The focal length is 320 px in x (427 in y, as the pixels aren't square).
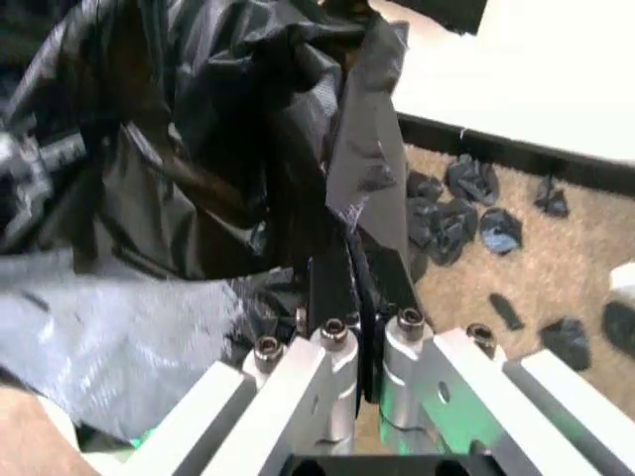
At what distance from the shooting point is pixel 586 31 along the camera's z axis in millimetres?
401

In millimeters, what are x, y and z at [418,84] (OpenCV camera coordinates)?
(179, -200, 552)

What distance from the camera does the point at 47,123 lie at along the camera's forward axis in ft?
0.747

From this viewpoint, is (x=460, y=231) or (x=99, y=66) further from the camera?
(x=460, y=231)

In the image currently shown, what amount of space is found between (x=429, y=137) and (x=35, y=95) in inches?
22.57

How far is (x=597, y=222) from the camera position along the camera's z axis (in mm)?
541

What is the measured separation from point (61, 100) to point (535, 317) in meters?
0.616

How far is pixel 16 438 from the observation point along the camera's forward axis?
51.8cm

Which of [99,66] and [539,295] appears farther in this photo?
[539,295]

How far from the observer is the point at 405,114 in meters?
0.597

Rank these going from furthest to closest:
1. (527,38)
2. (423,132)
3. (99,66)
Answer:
(423,132) → (527,38) → (99,66)

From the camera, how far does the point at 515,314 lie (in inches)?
19.88

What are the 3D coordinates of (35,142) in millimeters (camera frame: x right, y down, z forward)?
(-200, -52, 228)

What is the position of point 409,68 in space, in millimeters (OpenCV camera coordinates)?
(157, -213, 533)

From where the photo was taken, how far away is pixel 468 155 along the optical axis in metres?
0.613

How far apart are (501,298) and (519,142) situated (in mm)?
212

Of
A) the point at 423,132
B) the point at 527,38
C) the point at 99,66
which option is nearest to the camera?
the point at 99,66

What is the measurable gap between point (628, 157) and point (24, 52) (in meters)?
1.091

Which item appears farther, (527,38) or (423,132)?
(423,132)

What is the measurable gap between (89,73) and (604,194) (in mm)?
741

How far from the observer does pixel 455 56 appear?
19.39 inches

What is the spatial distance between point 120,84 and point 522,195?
2.044 feet

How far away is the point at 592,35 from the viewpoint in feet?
1.314
